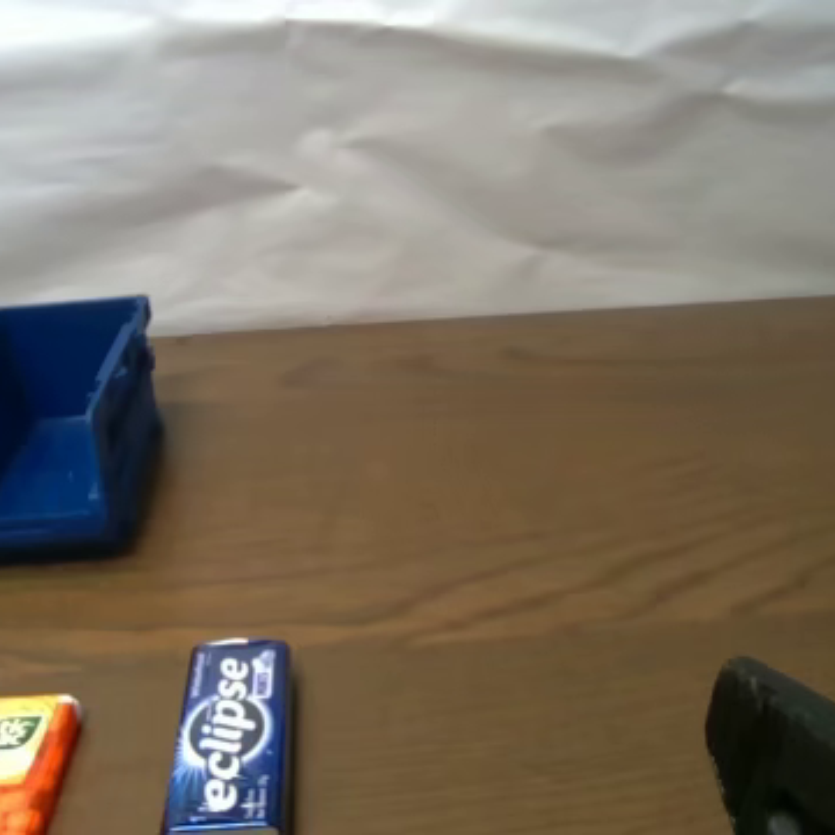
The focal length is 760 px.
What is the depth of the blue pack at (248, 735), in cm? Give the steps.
Real size ≈ 3.9 cm
Endpoints: (179, 734), (290, 736)
Size in the image = sqrt((290 - 179)^2 + (736 - 734)^2) = 111 px
Distance = focal length * real size / size in the image = 760 * 3.9 / 111 = 26.7 cm
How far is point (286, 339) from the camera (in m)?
0.609
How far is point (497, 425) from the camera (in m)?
0.480
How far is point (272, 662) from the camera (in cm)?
28.7
